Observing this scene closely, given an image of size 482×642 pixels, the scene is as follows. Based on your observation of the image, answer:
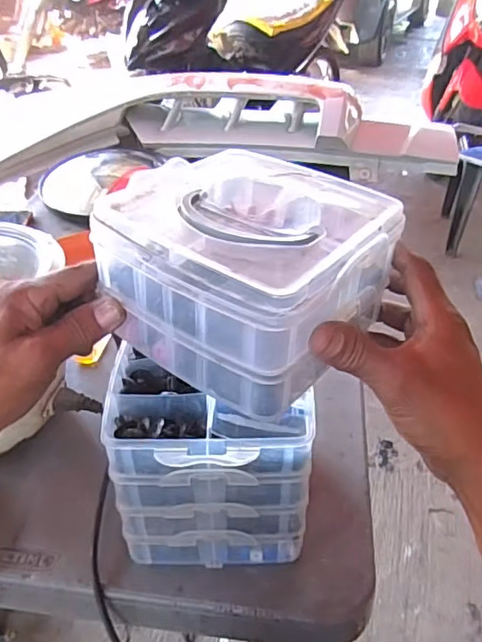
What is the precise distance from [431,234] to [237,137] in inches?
52.01

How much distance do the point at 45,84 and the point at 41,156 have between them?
1408mm

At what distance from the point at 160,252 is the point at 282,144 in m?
0.795

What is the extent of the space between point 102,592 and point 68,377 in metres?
0.269

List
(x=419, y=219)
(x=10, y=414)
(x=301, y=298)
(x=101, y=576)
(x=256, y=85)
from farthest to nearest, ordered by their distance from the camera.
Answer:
1. (x=419, y=219)
2. (x=256, y=85)
3. (x=101, y=576)
4. (x=10, y=414)
5. (x=301, y=298)

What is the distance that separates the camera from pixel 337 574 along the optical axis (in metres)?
0.441

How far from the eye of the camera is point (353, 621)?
0.419 meters

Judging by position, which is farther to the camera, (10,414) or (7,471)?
(7,471)

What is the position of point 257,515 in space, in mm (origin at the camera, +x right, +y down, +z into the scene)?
(12, 142, 399)

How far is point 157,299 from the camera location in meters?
0.315

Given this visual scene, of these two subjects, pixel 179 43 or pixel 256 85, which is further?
pixel 179 43

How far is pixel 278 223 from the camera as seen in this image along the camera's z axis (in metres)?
0.332

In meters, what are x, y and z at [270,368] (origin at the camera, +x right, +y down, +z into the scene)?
(0.016, 0.025, 0.290)

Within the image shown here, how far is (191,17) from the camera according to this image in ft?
5.277

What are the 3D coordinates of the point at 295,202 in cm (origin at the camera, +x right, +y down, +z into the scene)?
(3.5, -7.5, 34.2)

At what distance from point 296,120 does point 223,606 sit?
2.950ft

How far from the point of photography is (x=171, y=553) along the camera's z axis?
0.443 meters

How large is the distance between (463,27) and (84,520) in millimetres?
2456

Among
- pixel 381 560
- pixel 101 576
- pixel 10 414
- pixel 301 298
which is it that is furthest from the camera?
pixel 381 560

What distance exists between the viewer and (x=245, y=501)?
39.6cm

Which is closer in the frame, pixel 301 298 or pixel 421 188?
pixel 301 298

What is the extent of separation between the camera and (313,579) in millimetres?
436

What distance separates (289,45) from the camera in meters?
2.089
